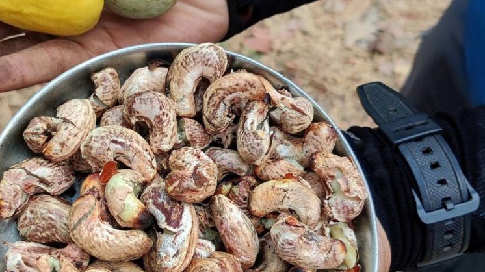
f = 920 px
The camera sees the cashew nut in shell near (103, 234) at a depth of 425 millimeters.
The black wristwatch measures 25 millimeters across.
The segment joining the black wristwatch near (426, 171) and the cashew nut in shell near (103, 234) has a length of 172 millimeters.
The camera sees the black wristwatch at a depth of 474 millimeters.
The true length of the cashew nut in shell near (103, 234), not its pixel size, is 39 millimeters.
